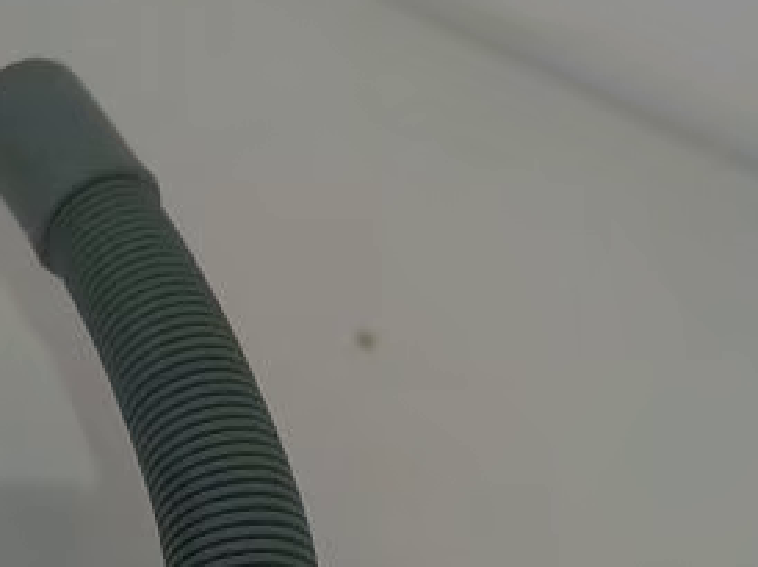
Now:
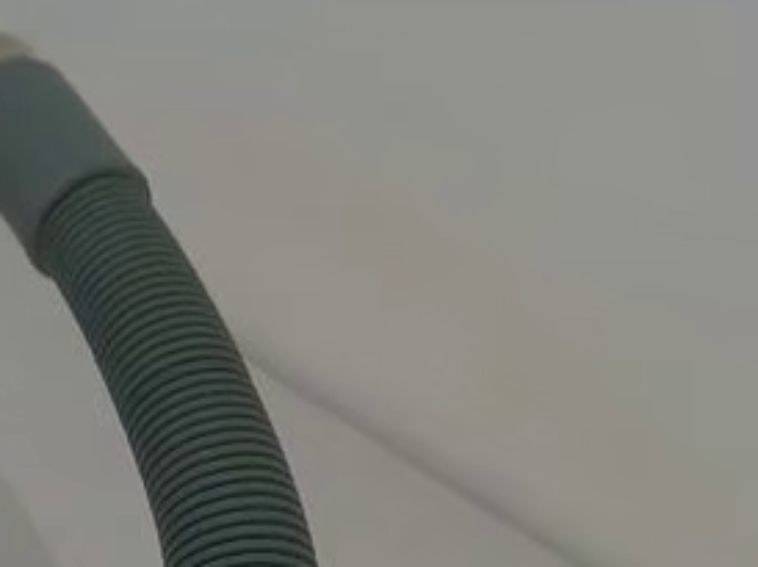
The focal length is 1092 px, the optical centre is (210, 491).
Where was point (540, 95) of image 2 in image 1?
out of view
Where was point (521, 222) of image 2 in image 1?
out of view
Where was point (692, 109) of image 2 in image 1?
out of view
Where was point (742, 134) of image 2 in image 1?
out of view
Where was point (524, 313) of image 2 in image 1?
out of view
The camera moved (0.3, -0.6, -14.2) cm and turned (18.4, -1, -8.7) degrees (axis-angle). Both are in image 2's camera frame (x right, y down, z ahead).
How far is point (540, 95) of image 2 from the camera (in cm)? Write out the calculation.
Match in image 1: out of view, so can't triangulate
Depth ≈ 44.0 cm
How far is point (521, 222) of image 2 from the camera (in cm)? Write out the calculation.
Match in image 1: out of view, so can't triangulate
Depth ≈ 46.4 cm
